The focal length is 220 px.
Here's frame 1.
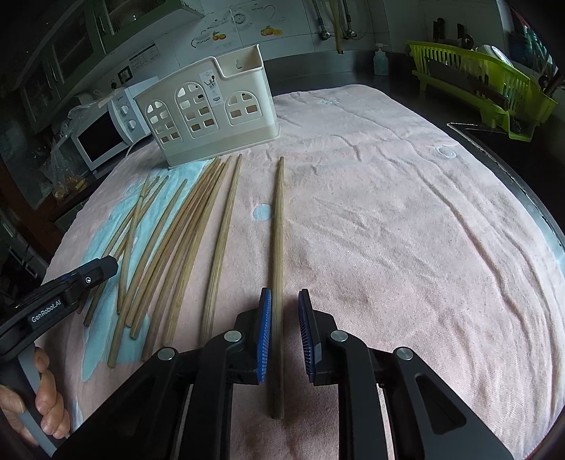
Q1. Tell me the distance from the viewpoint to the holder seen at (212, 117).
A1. 9.9 inches

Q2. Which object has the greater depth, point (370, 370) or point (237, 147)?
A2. point (237, 147)

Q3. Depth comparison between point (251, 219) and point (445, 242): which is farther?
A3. point (251, 219)

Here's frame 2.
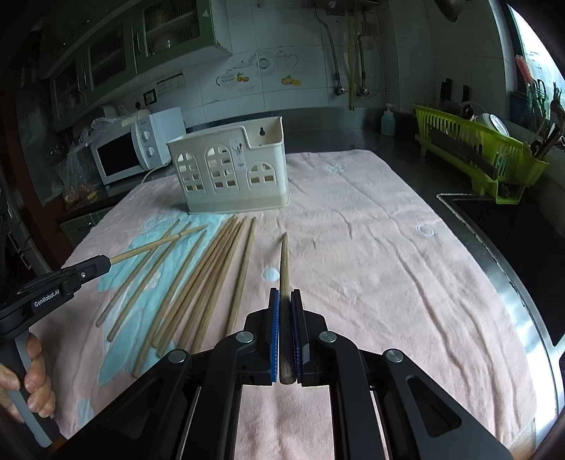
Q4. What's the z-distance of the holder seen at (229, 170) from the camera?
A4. 12.8 inches

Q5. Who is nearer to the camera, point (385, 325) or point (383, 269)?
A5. point (385, 325)

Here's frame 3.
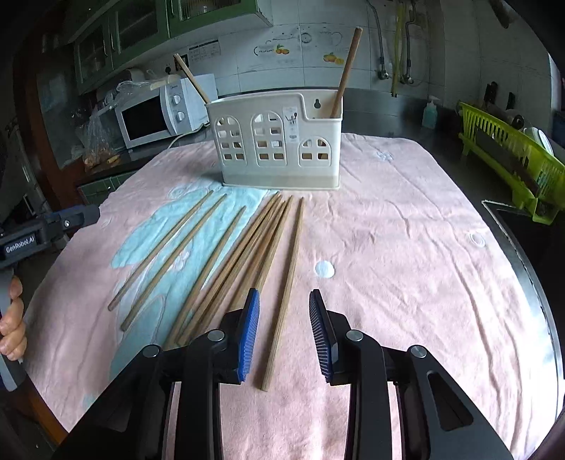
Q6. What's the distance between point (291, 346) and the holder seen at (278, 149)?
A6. 9.7 inches

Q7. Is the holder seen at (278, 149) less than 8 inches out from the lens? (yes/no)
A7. no

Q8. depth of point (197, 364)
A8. 2.4 inches

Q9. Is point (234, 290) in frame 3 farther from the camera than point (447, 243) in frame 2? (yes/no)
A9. no

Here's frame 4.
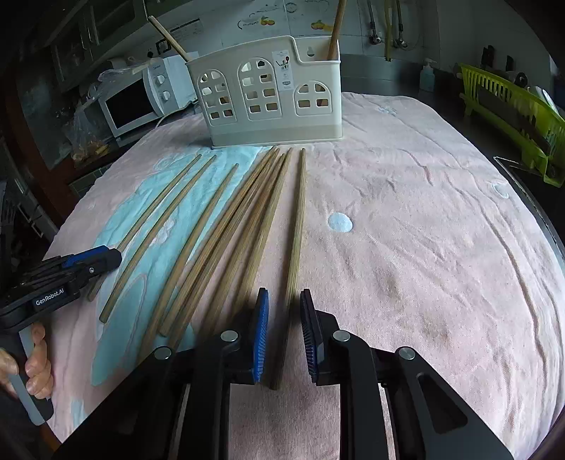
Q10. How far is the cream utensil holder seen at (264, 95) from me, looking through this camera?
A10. 8.8 inches

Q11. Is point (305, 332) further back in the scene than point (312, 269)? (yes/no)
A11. no

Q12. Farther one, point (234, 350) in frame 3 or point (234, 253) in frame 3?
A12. point (234, 253) in frame 3

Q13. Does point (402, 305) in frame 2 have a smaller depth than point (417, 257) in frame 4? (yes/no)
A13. no

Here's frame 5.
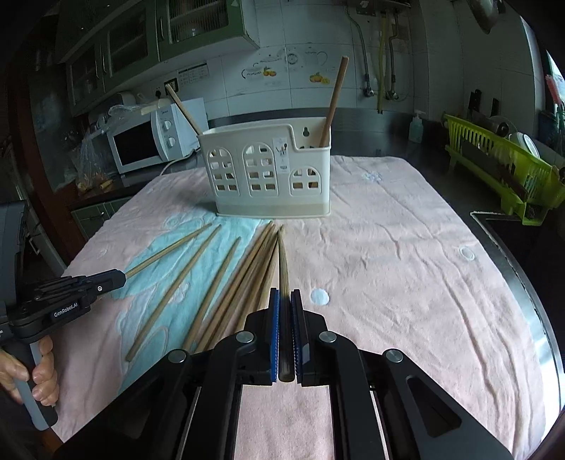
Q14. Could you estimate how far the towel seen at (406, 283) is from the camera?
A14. 8.5 inches

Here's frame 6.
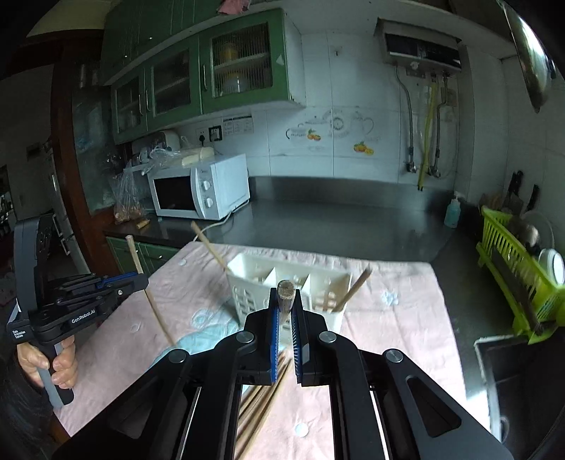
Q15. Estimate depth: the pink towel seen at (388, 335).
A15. 14.0 inches

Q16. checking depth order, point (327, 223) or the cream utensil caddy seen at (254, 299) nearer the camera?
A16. the cream utensil caddy seen at (254, 299)

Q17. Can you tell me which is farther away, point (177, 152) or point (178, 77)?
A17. point (177, 152)

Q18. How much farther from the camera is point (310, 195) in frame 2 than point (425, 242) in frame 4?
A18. 9.7 inches

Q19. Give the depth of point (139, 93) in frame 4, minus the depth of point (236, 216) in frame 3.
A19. 11.9 inches

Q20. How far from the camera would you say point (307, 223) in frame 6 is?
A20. 33.6 inches

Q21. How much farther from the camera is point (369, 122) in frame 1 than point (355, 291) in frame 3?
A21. 3.2 inches

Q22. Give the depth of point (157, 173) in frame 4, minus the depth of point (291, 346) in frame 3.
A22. 5.0 inches

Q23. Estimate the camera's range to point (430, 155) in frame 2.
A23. 23.8 inches

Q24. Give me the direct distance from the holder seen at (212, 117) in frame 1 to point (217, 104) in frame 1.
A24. 0.8 inches

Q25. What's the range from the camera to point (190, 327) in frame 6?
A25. 16.0 inches

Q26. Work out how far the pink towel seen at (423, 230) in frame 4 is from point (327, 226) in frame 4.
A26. 3.2 inches

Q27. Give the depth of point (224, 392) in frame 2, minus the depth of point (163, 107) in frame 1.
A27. -7.2 inches

